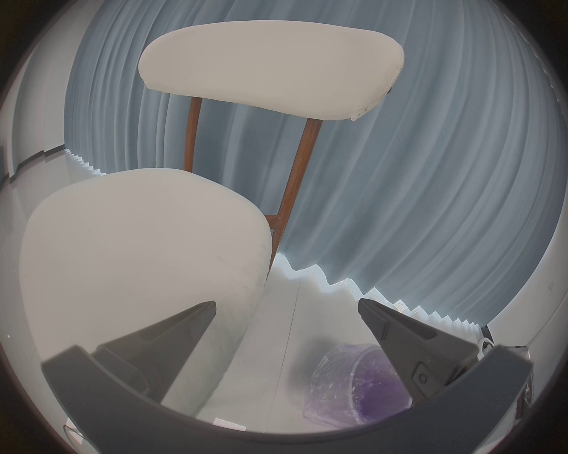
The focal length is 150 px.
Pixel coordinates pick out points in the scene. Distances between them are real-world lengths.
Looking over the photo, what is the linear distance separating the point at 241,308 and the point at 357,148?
480 millimetres

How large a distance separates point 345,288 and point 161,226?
35.41 inches

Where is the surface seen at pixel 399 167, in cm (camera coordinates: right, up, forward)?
(38.8, 20.2, 42.0)

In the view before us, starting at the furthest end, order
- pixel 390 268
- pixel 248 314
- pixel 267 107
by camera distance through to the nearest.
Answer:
pixel 390 268 → pixel 267 107 → pixel 248 314

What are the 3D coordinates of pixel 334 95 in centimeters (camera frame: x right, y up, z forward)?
(6.1, 16.1, 14.5)

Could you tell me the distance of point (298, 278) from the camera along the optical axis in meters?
0.759

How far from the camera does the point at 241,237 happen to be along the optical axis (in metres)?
0.185

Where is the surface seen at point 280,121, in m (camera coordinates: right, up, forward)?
(-0.011, 0.351, 0.444)

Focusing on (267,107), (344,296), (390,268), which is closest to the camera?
(267,107)

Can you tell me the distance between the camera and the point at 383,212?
471 mm

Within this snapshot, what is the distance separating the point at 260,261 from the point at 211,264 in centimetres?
5.6

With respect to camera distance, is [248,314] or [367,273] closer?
[248,314]

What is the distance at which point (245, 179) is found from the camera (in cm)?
52.2

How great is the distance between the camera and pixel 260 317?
0.530 meters

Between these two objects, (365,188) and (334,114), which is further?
(365,188)

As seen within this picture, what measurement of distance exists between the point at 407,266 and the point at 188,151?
99.0cm

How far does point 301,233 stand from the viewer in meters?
0.603

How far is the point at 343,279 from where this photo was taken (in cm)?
76.2

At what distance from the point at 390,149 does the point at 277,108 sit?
42.3cm

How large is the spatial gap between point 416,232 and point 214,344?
705 millimetres

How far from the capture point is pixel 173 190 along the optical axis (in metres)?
0.221

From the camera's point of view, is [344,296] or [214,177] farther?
[344,296]

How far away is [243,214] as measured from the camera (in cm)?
22.1
